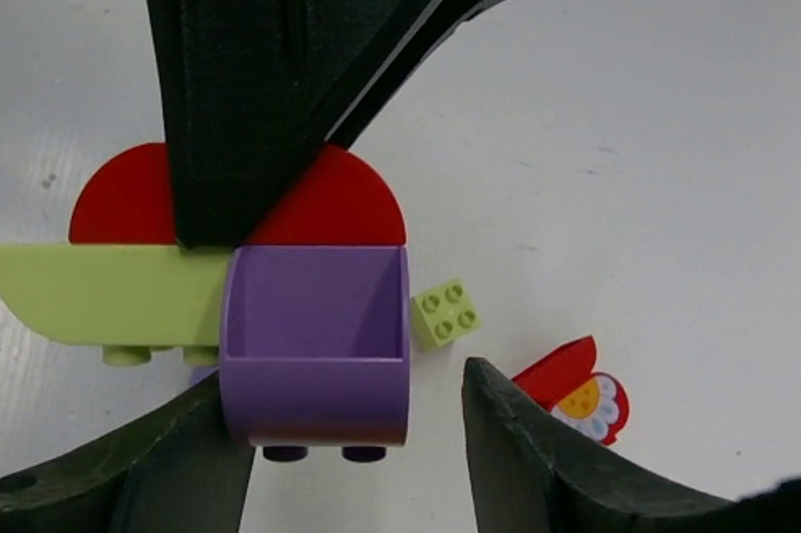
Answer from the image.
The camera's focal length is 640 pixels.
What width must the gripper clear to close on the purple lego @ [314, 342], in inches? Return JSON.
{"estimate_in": 1.3}
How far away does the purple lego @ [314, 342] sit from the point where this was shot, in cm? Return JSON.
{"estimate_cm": 11.1}
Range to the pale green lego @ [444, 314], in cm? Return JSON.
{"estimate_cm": 35.6}
